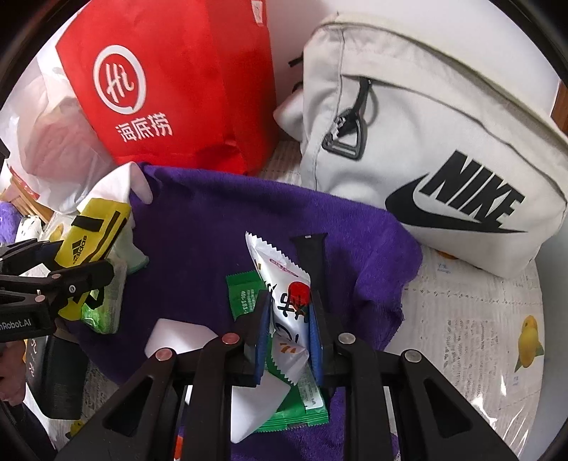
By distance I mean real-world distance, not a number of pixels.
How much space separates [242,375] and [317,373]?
2.6cm

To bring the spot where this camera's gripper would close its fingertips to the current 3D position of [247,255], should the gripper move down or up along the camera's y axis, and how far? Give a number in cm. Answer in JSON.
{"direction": "up", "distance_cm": 2.4}

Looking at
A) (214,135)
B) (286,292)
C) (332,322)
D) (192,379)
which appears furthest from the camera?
(214,135)

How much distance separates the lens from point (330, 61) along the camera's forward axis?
127 mm

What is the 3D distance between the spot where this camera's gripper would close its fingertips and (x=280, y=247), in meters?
0.067

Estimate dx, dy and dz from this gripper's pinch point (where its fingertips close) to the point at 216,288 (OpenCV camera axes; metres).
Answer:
(-0.061, 0.003, 0.042)

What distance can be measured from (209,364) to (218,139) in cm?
17.7

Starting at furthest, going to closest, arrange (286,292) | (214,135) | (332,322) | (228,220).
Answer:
(228,220), (214,135), (286,292), (332,322)

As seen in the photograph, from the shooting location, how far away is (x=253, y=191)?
19.2 cm

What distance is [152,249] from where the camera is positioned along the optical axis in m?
0.195

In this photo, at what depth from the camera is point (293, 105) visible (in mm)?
175

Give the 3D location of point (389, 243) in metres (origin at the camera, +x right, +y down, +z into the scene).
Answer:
(0.075, 0.002, 0.151)

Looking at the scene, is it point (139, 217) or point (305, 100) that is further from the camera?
point (139, 217)

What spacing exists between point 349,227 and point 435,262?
0.315 feet

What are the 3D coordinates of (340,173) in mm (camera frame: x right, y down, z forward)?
(41, -53, 164)

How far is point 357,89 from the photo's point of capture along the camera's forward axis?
0.127m

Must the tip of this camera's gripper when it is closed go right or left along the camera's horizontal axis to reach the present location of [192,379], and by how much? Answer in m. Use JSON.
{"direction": "left", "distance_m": 0.036}

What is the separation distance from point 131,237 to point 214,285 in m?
0.098

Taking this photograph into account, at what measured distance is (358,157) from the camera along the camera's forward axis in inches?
5.77

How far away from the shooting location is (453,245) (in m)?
0.153

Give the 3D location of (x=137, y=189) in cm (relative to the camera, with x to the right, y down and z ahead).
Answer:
(-16.5, -5.7, 19.2)

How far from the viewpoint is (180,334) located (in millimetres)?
104

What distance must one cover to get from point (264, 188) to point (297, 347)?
0.442 feet

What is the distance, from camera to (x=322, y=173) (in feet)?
0.573

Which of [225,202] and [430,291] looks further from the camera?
[225,202]

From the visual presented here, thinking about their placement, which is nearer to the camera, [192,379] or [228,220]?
[192,379]

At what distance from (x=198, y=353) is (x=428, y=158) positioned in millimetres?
171
